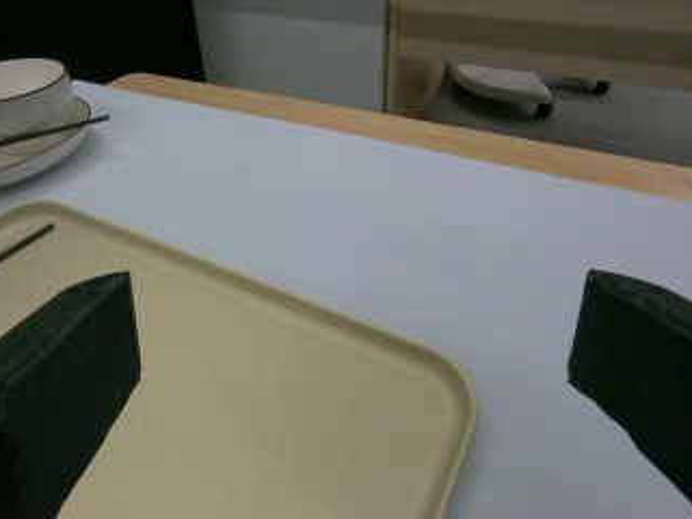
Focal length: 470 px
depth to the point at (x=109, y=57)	1221 mm
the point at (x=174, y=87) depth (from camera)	589 mm
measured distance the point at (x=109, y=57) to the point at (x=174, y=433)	1304 mm
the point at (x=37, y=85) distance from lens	454 mm
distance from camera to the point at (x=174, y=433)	226 mm
